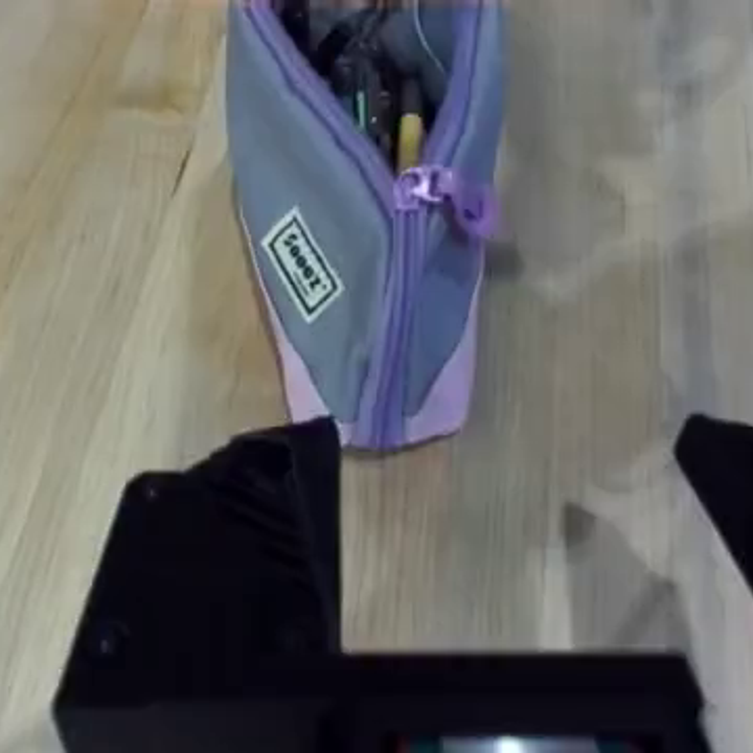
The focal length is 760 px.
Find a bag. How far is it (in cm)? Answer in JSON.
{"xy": [364, 233], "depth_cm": 25.3}
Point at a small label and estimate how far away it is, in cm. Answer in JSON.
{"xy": [308, 275], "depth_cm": 27.6}
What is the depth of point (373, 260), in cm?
25.2
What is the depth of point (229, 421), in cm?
31.1
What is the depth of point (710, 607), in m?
0.286
